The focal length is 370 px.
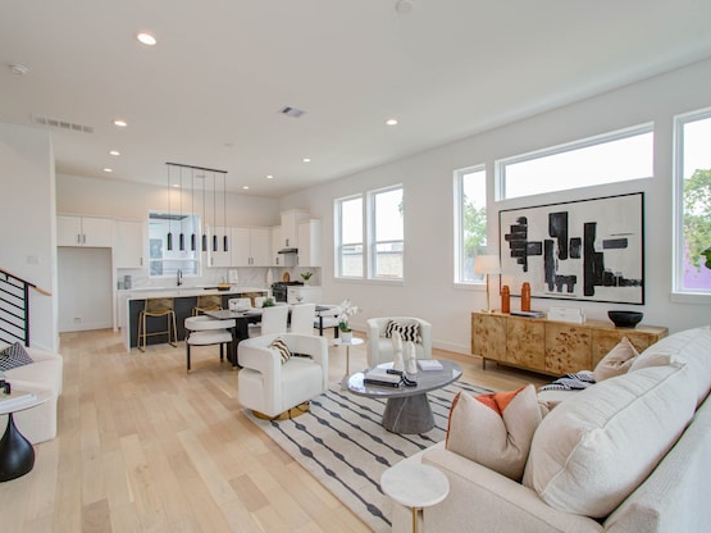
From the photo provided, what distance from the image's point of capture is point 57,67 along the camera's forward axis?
330cm

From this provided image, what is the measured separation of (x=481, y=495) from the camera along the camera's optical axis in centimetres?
126

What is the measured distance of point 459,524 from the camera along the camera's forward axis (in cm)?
132

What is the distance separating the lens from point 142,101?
401 centimetres

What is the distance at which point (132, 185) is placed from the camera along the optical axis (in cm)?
793

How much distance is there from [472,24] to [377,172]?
4054 mm

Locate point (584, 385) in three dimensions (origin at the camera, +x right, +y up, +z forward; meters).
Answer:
(1.69, -0.87, 2.71)

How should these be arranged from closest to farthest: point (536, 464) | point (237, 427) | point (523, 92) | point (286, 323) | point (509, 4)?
point (536, 464) → point (509, 4) → point (237, 427) → point (523, 92) → point (286, 323)

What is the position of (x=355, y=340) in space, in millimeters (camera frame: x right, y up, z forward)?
(2, -827, 4173)

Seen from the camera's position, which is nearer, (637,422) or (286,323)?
(637,422)

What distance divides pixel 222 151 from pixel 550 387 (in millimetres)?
5422

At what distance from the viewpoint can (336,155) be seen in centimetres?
611

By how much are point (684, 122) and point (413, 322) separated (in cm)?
331

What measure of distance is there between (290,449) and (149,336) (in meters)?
4.59

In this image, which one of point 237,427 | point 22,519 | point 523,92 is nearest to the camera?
point 22,519

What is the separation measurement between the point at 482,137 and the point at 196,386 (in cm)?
480

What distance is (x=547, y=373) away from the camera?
4061 mm

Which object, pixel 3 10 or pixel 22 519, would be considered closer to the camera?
pixel 22 519

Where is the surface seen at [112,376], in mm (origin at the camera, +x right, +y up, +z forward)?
(-3018, -1358, 4655)

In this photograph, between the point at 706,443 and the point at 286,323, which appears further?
the point at 286,323

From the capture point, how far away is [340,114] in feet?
14.4

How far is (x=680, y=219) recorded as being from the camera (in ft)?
11.4

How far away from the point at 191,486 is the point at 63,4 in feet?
10.8
